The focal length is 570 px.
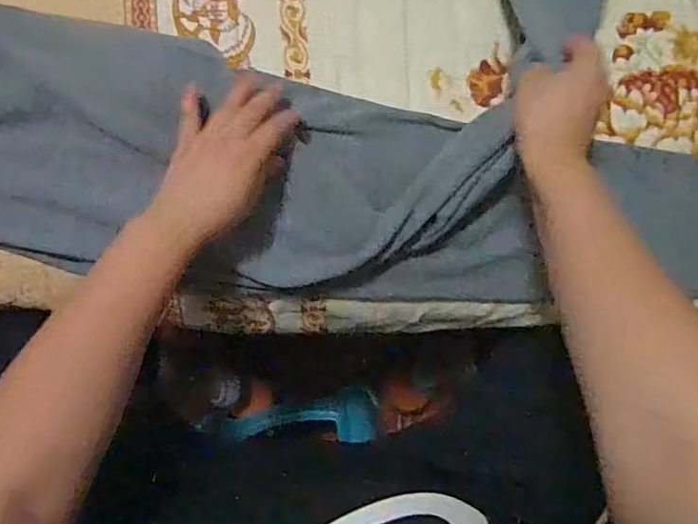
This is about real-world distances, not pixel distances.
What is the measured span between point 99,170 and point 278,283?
0.183 m

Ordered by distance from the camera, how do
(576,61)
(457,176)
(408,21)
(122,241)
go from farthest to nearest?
(408,21) > (457,176) > (576,61) > (122,241)

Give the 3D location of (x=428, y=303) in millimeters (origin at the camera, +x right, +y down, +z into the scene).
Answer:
(75, 39, 557)

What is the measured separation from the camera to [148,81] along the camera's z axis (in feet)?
1.547

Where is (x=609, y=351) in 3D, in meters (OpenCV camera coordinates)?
(0.152, 0.051, 0.349)

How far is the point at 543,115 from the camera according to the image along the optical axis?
0.434m

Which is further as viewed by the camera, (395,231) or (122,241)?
(395,231)

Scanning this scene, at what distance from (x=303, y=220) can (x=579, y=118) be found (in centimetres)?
23.6

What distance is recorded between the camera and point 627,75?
54.0 centimetres

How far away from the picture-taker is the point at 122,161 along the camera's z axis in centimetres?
47.2

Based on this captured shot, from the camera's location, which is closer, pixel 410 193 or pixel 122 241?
pixel 122 241

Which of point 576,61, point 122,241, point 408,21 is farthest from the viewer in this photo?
point 408,21

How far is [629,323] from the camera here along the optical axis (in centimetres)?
34.4

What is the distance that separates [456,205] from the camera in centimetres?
49.6

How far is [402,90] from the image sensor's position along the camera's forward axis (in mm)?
533

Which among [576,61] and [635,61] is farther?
[635,61]

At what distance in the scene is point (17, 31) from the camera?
462mm

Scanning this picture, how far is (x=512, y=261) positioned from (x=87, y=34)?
1.413 ft

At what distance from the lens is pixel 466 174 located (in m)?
0.484

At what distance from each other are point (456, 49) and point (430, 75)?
36 mm

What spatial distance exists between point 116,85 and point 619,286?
1.368 ft

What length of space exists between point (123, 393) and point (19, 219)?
0.209m

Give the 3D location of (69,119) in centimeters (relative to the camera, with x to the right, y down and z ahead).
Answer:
(-24.5, -12.5, 47.3)
